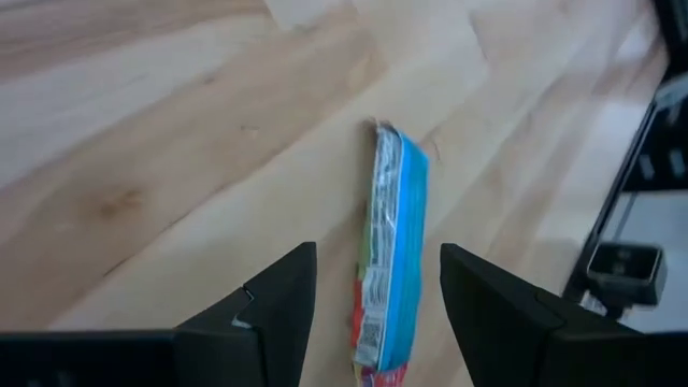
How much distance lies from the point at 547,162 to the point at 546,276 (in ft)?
0.306

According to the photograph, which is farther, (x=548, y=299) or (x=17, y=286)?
(x=17, y=286)

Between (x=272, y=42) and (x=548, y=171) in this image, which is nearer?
(x=272, y=42)

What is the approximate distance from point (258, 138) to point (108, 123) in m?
0.054

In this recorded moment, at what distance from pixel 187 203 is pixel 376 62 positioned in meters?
0.123

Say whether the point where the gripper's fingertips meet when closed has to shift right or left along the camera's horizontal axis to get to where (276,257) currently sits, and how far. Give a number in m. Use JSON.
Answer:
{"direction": "left", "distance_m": 0.041}

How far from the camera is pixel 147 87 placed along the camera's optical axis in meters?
0.128

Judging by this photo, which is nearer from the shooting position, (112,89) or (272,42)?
(112,89)

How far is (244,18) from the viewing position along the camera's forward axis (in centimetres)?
15.0

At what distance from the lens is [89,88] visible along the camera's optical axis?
4.65 inches

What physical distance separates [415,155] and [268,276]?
11.4 centimetres

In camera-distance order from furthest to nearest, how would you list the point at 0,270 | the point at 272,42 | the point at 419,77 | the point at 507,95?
the point at 507,95 → the point at 419,77 → the point at 272,42 → the point at 0,270

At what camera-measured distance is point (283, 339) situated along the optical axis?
69 mm

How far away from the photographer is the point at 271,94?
0.509 feet

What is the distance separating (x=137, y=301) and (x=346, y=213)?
9.5 centimetres

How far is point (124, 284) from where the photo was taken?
12.0 centimetres

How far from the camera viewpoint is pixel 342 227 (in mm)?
172

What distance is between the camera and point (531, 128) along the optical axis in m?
0.277

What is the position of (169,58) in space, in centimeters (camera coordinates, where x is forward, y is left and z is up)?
(13.3, 6.8, 5.3)

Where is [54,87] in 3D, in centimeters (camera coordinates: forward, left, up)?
(11.3, 9.6, 3.6)

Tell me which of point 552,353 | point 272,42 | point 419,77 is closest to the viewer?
point 552,353

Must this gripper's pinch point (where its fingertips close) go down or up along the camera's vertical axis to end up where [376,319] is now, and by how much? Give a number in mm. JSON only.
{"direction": "down", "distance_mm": 34}

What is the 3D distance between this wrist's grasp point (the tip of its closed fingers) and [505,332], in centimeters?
4.6

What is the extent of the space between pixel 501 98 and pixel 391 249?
0.168 m

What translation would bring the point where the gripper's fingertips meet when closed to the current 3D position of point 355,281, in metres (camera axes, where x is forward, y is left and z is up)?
(0.063, 0.006, -0.023)

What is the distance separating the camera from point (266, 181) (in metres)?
0.152

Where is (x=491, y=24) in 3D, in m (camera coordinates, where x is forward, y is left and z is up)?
(0.254, -0.107, 0.127)
